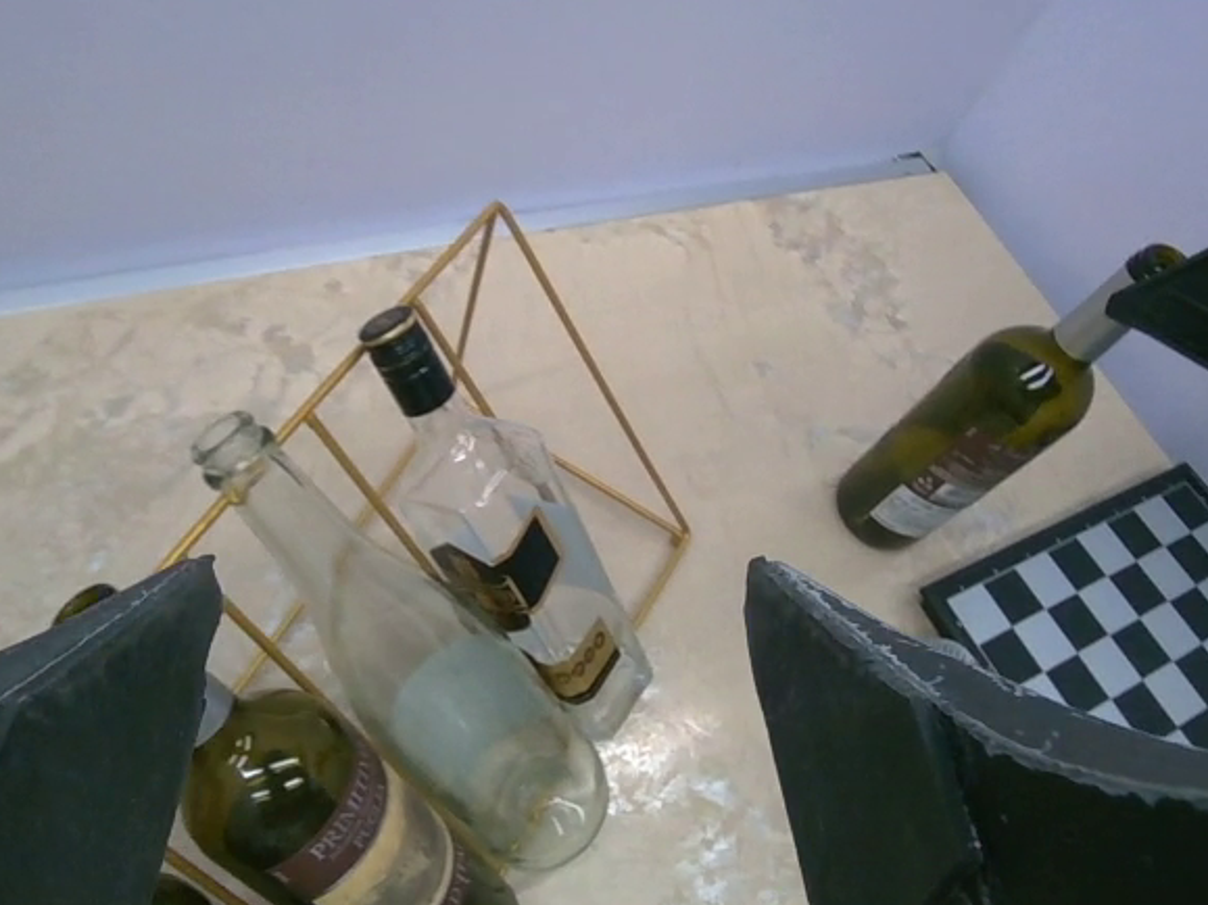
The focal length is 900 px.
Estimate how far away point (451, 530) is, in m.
0.437
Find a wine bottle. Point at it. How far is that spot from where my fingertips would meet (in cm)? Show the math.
Where the fingertips would meet: pixel (480, 574), depth ≈ 14.8 cm
Wine bottle: pixel (462, 720), depth ≈ 42.3 cm
Ahead = object depth − fingertip depth = 42.3 − 14.8 = 27.5 cm
Right of the fingertips ≈ -2.4 cm
Down from the fingertips ≈ 11.4 cm
Total distance = √(ahead² + right² + down²) = √(27.5² + (-2.4)² + 11.4²) = 29.9 cm
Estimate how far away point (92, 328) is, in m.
0.642
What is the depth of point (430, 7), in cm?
60.0
